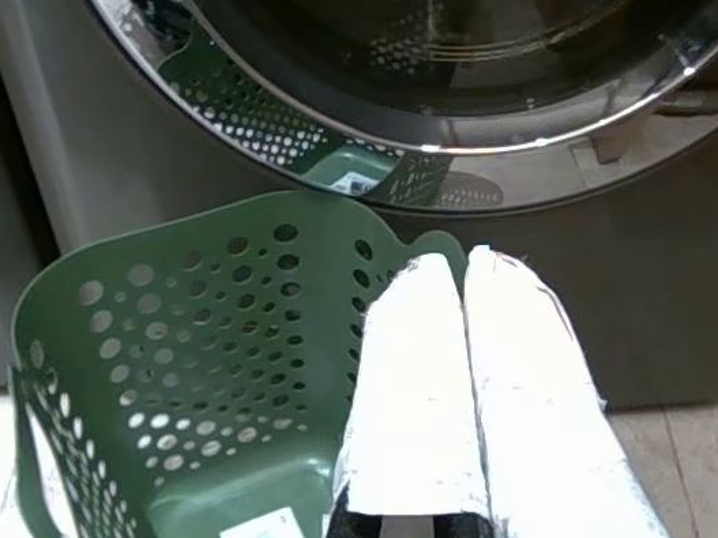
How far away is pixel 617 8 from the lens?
582 millimetres

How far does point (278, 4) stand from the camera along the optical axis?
578mm

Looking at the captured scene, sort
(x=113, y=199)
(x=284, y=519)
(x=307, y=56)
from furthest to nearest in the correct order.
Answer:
1. (x=284, y=519)
2. (x=113, y=199)
3. (x=307, y=56)

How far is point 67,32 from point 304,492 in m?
0.454

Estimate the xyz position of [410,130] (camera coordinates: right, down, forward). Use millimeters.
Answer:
(36, -97, 631)

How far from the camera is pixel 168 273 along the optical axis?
67.6 centimetres

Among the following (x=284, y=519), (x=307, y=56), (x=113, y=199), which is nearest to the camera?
(x=307, y=56)

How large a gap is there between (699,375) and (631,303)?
140mm

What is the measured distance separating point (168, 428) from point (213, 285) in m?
0.152

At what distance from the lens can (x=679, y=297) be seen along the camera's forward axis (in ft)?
2.533

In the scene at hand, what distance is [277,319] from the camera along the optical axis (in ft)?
2.455

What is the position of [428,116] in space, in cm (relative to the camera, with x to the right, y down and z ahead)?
(4.8, -10.7, 63.1)

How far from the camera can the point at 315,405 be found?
819 mm

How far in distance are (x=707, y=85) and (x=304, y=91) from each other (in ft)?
0.900

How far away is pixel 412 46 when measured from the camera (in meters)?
0.599

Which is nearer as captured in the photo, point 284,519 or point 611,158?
point 611,158

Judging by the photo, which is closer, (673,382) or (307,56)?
(307,56)

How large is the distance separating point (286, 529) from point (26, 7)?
0.481 meters

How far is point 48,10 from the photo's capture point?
58.8 cm

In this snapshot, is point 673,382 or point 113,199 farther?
point 673,382

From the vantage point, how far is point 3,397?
90.5cm

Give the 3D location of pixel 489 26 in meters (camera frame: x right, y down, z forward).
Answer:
(0.085, -0.158, 0.588)

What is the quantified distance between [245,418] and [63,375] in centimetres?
20.9
